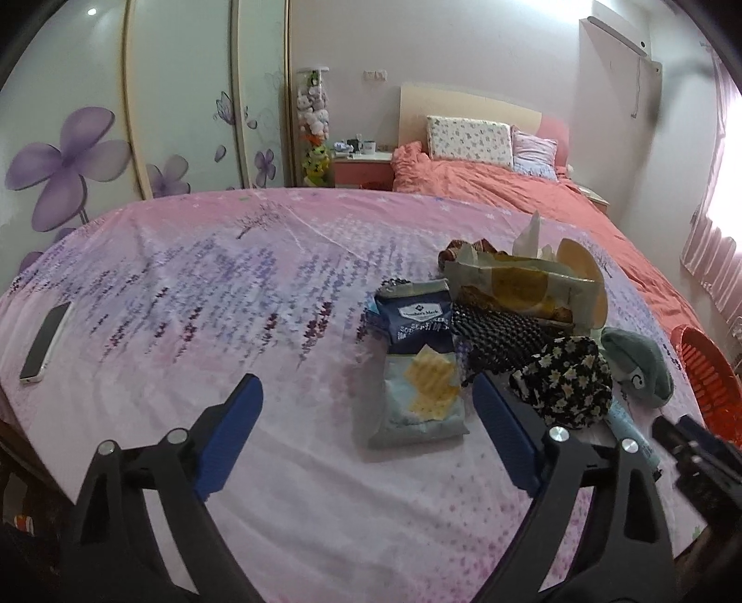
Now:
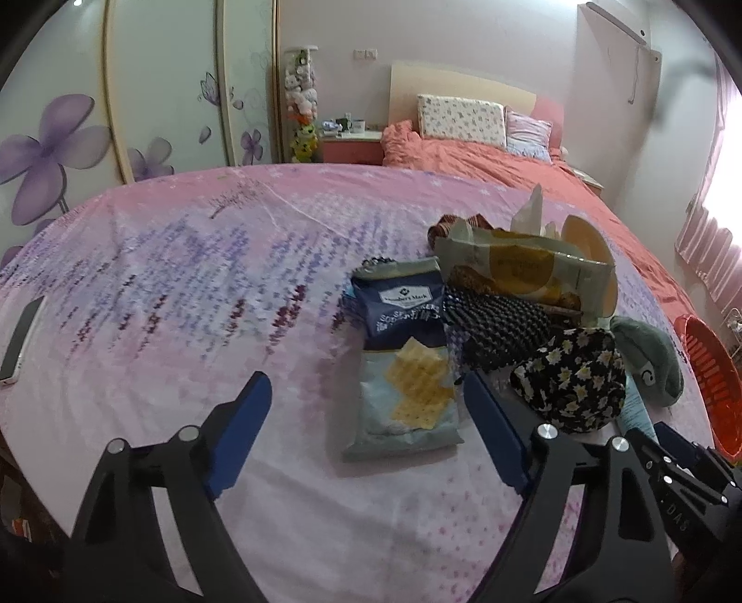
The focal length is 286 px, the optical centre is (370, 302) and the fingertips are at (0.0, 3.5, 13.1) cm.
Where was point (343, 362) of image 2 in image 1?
[366, 367]
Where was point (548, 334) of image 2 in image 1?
[542, 343]
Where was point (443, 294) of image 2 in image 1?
[451, 310]
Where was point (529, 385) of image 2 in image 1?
[525, 385]
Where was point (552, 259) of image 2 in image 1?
[546, 279]
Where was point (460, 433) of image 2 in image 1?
[467, 425]
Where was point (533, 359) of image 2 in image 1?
[528, 364]
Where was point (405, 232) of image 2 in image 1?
[418, 255]
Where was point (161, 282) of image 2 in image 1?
[195, 295]
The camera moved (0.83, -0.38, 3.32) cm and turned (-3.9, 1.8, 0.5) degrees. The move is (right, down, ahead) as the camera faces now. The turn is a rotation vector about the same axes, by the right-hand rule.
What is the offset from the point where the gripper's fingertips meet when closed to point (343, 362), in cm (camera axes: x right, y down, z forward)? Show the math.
Same point in image 1: (366, 367)
Lens distortion: small
Corrected for the turn = (366, 367) rotated by (3.9, -1.8, -0.5) degrees = (358, 347)
Parallax in x = 358 − 343 = 15 px
Pixels from centre = 358 − 370 = -12 px
Depth = (focal length × move right − pixels from centre × move ahead) / parallax = (286 × 0.83 − (-12) × 3.32) / 15 = (237.38 − (-39.84)) / 15 = 277.22 / 15 = 18.5 cm
Right of the camera = (x − centre x) × depth / focal length = (343 − 370) × 18.5 / 286 = -1.7 cm
Down from the camera = (y − centre y) × depth / focal length = (362 − 302) × 18.5 / 286 = 3.9 cm
Offset = (right, down, depth) − fingertips = (-1.7, 3.9, 18.5) − (0.0, 3.5, 13.1) = (-1.7, 0.4, 5.4) cm
Between the fingers? no
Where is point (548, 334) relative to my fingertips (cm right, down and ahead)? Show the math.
Same point in image 1: (542, 343)
Lens distortion: too large to triangulate
Depth by eye ≈ 16.9 cm
Right of the camera ≈ 12.3 cm
Down from the camera ≈ 2.2 cm
Offset = (right, down, depth) − fingertips = (12.3, 2.2, 16.9) − (0.0, 3.5, 13.1) = (12.3, -1.3, 3.8) cm
Between the fingers? no
